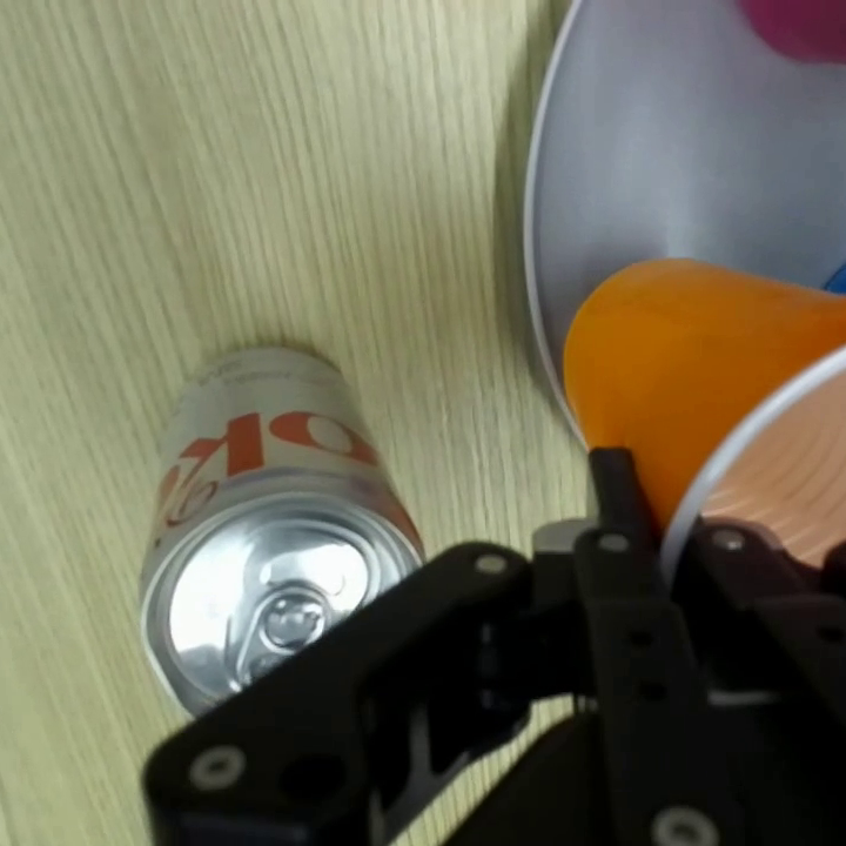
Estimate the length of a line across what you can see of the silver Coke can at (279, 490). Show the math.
Real size ≈ 5.9 cm
Edge pixels: (140, 584), (367, 433)
Apparent size = √((367 - 140)² + (584 - 433)²) = 273 px
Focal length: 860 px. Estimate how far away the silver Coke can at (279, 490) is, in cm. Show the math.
Depth = focal length × real size / apparent size = 860 × 5.9 / 273 = 18.6 cm
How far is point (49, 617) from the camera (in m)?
0.27
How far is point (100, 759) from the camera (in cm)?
28.9
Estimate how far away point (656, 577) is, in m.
0.12
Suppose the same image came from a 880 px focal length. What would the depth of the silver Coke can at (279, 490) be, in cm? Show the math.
Depth = focal length × real size / apparent size = 880 × 5.9 / 273 = 19.0 cm
